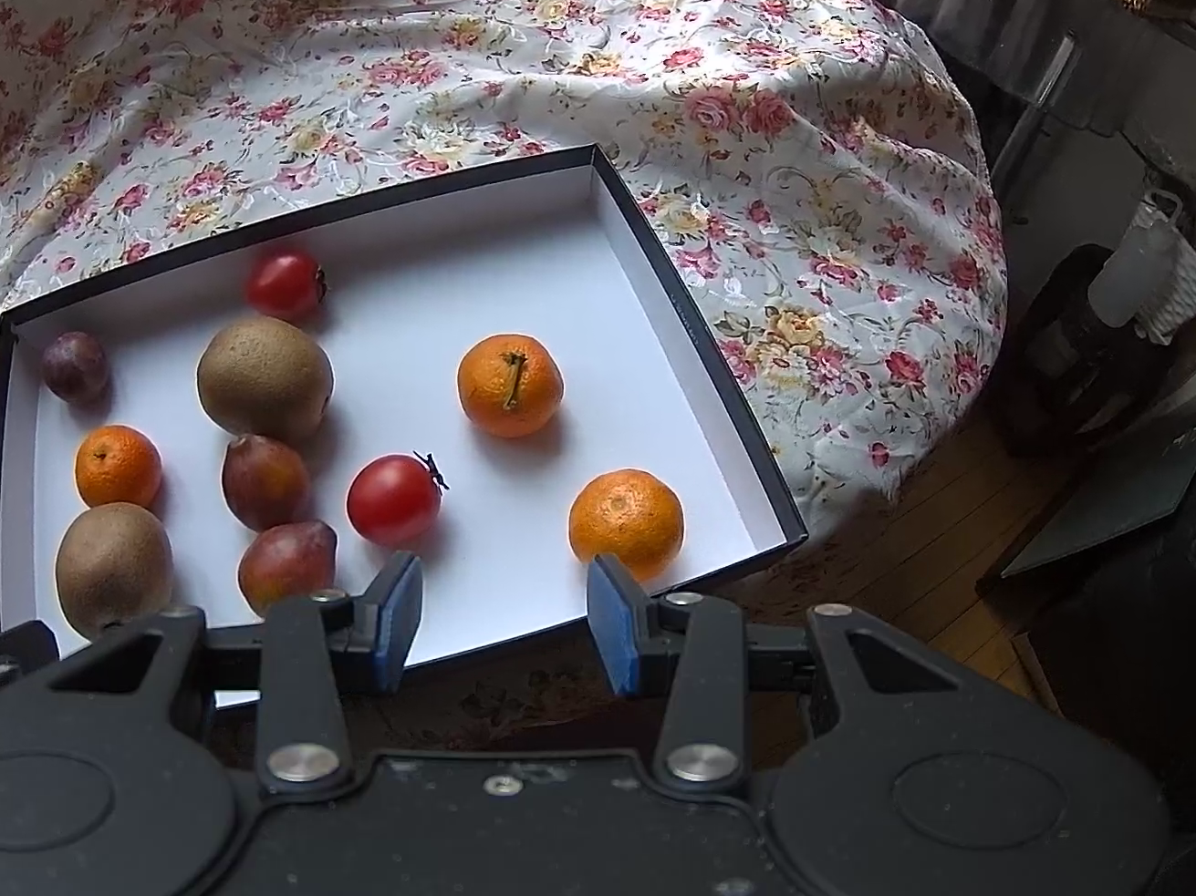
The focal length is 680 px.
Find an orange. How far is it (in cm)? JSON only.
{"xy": [628, 513], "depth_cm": 23.2}
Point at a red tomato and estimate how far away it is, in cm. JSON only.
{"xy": [395, 497], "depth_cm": 24.5}
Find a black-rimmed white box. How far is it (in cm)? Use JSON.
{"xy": [542, 246], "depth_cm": 33.4}
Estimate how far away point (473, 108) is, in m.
0.381
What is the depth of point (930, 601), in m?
0.630
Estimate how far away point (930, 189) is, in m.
0.362
